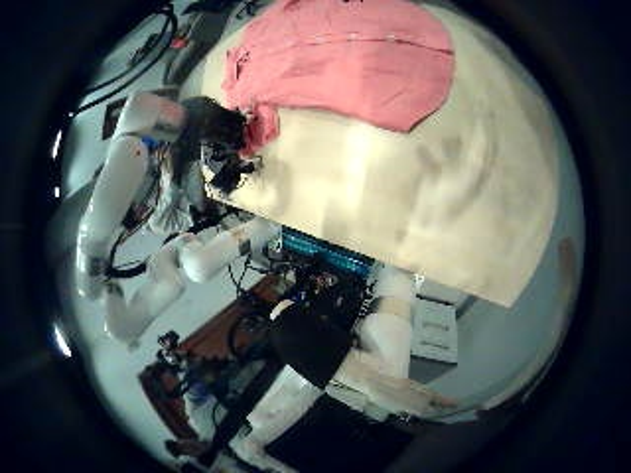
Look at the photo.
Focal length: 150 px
Prompt: Which of the point at (332, 135) or the point at (383, 150) is the shorter distance from the camera? Reply in plain English.
Response: Going with the point at (383, 150).

Prompt: Compute the depth of the point at (420, 196) in camera coordinates. Reply in plain English.
Response: I'd say 22.2 cm.

Prompt: I want to know how far the point at (229, 225) is from the camera. Reply in plain English.
Response: 210.2 cm from the camera.

Prompt: Okay, the point at (316, 176) versus the point at (257, 343): which one's closer to the camera? Reply in plain English.
Response: The point at (316, 176) is closest.

Prompt: Estimate the distance between the camera and the point at (417, 174). Reply in plain English.
Response: The depth is 21.2 cm.

Prompt: The point at (417, 174) is how far from the point at (257, 343)? Reply in plain English.
Response: About 82.1 cm.

